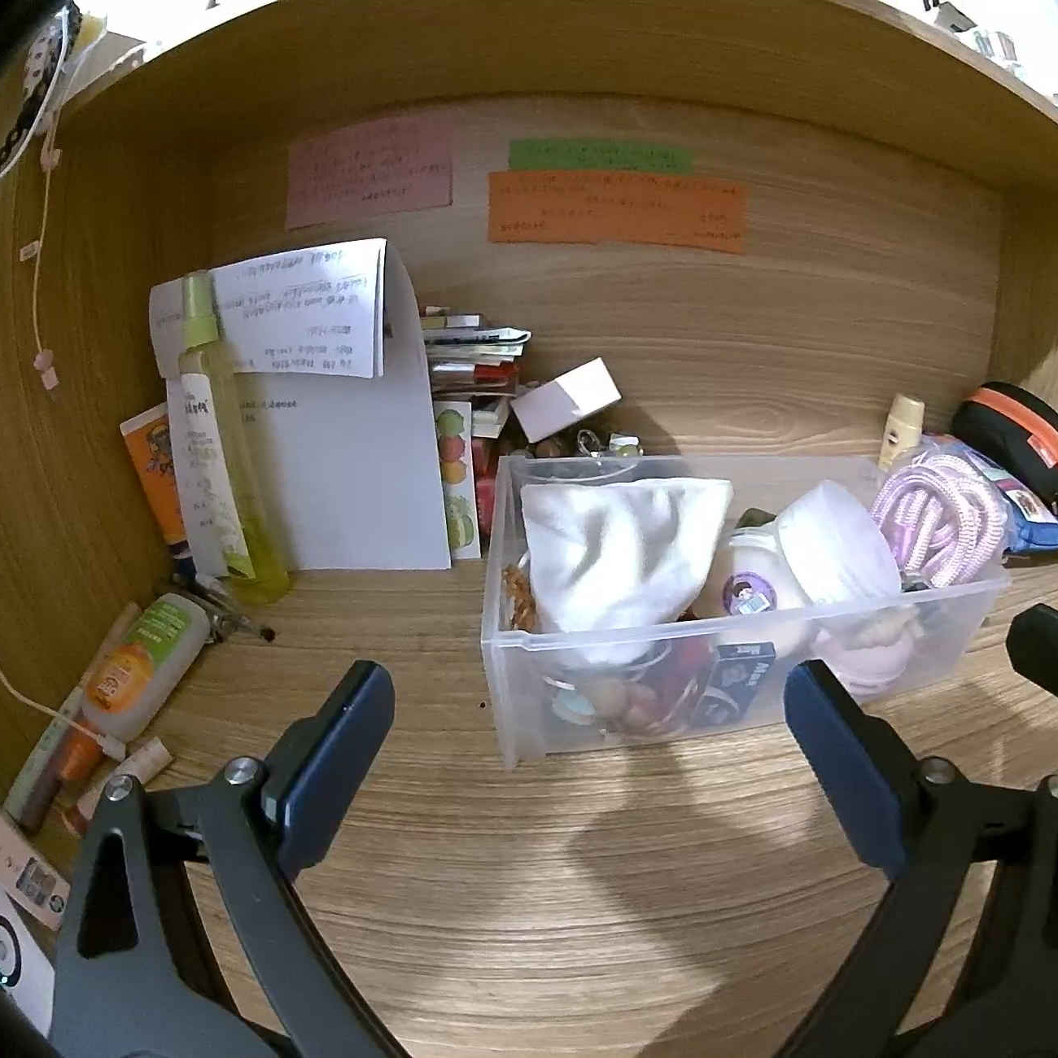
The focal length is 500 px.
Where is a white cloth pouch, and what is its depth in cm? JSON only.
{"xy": [615, 546], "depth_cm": 19.7}
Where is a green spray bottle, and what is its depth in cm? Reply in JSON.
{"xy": [216, 456], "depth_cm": 23.3}
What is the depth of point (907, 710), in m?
0.212
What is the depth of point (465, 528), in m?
0.330
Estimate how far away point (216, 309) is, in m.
0.212
